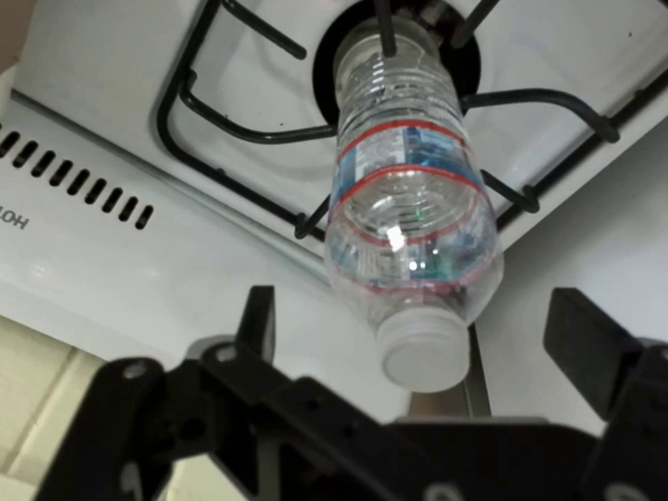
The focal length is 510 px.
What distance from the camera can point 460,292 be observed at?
16.9 cm

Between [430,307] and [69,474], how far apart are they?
0.107 meters

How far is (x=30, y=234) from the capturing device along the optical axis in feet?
0.919

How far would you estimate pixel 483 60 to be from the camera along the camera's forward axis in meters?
0.304

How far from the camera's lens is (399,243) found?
17.3cm

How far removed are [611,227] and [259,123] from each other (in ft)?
0.829

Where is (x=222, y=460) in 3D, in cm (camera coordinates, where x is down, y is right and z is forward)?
(4.6, -2.5, 11.1)

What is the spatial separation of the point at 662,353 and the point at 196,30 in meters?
0.263

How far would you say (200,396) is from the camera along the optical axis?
0.110 m

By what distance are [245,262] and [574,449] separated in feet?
0.912

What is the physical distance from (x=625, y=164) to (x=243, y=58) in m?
0.272

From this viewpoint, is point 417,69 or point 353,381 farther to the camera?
point 353,381

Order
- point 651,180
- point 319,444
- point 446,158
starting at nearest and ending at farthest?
point 319,444 → point 446,158 → point 651,180

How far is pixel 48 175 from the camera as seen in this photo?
296 mm

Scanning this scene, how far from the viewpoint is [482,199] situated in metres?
0.186

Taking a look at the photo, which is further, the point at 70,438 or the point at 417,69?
the point at 417,69

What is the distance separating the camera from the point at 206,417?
0.370 ft

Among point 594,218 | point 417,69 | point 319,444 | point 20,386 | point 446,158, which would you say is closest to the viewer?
point 319,444

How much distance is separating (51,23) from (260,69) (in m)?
0.119

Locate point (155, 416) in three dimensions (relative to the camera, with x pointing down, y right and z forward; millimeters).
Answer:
(33, -35, 100)

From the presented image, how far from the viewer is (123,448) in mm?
84

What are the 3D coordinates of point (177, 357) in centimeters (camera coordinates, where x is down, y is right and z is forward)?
(6.3, -9.3, 29.9)

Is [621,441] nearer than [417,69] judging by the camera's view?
Yes
